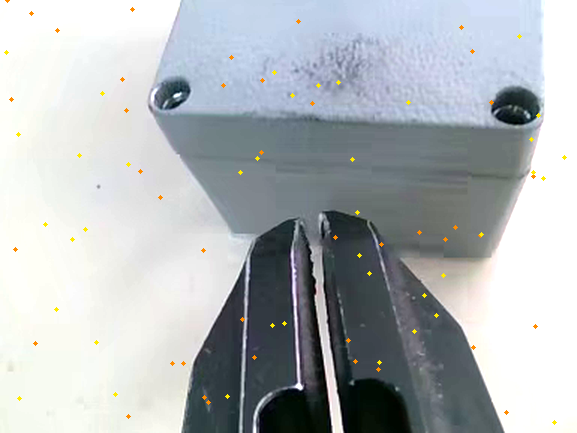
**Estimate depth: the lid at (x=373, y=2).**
~4 inches

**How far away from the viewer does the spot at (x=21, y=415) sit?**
~5 inches

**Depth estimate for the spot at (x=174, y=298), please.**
~6 inches

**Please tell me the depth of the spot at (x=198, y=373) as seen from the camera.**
~3 inches

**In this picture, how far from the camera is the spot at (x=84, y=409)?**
~5 inches

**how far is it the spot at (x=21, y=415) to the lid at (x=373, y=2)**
~5 inches

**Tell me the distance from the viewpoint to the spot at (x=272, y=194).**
~4 inches

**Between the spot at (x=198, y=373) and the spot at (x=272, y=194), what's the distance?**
~2 inches

